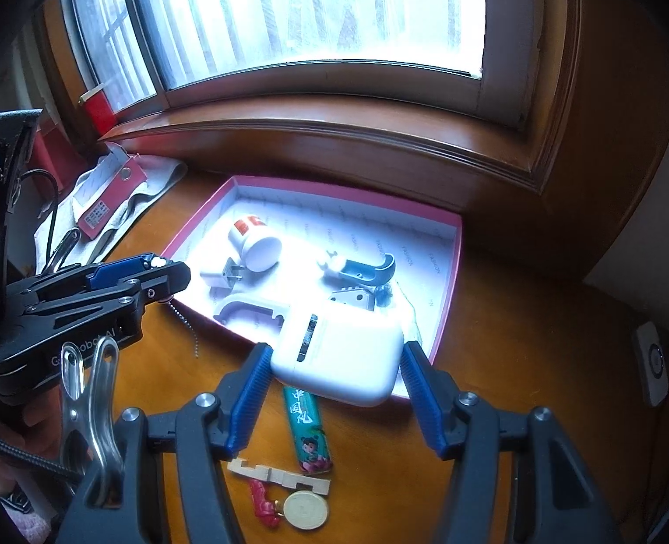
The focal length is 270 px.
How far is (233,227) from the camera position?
24.2 cm

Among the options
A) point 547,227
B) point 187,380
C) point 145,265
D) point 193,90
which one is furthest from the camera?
point 193,90

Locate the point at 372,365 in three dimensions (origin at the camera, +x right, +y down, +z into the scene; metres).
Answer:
(0.015, 0.037, 0.102)

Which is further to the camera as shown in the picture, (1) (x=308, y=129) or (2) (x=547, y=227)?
(1) (x=308, y=129)

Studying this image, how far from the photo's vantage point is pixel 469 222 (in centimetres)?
22.8

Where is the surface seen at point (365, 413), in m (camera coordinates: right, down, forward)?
(0.022, 0.101, 0.173)

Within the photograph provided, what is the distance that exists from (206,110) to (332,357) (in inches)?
17.93

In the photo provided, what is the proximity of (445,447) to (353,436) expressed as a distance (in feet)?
0.423

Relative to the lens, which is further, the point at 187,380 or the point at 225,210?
the point at 225,210

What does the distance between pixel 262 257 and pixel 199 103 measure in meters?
0.423

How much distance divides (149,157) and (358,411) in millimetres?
608

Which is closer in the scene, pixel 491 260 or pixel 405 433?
pixel 405 433

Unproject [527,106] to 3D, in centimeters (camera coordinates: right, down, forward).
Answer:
(19.3, -16.9, 18.0)

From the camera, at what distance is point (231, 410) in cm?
6.9

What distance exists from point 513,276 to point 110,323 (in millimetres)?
297

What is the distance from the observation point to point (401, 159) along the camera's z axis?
0.717 feet

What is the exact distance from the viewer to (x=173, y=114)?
42.0 cm

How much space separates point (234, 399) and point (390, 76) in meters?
0.326

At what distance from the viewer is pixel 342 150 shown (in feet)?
0.801

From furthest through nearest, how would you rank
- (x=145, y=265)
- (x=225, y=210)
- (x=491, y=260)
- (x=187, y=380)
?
(x=225, y=210) → (x=491, y=260) → (x=187, y=380) → (x=145, y=265)

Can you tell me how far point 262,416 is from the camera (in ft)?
0.587

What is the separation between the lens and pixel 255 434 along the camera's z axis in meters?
0.171

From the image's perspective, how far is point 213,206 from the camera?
0.301 metres
